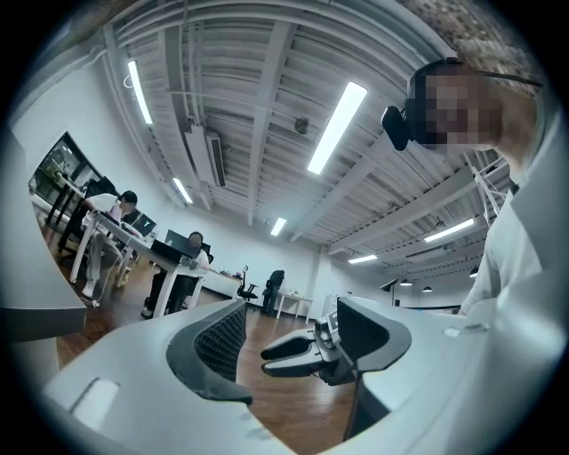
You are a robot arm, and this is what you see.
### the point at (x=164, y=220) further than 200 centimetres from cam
Yep.

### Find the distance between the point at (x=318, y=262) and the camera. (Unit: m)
Maybe 4.834 metres.

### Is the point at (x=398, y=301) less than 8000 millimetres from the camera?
Yep.

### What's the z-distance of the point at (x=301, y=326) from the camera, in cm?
311.8 centimetres, roughly.

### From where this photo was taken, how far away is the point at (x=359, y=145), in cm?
It's roughly 175.2 centimetres from the lens.

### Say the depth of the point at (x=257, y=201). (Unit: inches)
The point at (x=257, y=201) sits about 153.3 inches away.

